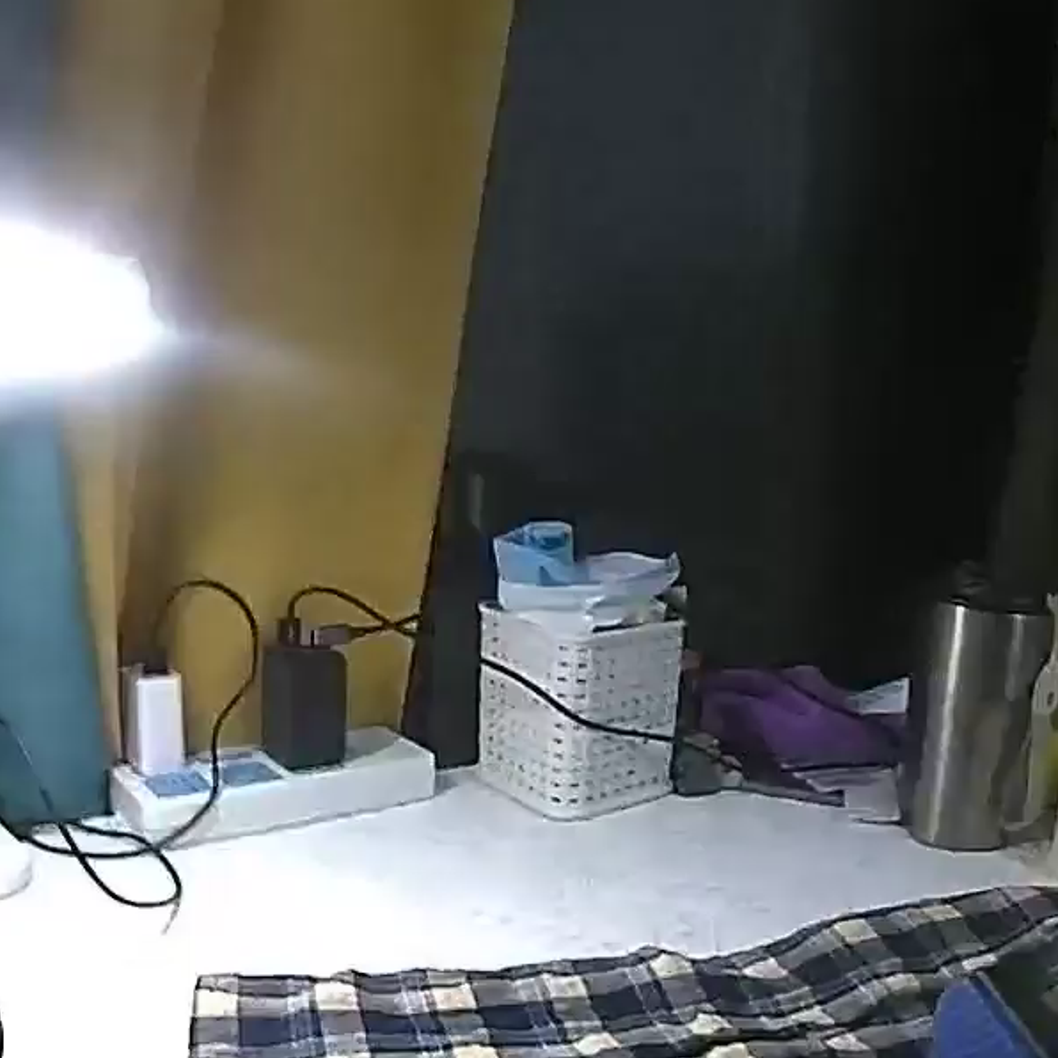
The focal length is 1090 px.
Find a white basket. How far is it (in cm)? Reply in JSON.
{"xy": [613, 677], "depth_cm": 63.4}
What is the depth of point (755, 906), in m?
0.55
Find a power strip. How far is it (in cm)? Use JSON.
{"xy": [386, 773], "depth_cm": 65.1}
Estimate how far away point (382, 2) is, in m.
0.51
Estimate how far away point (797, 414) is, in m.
0.81
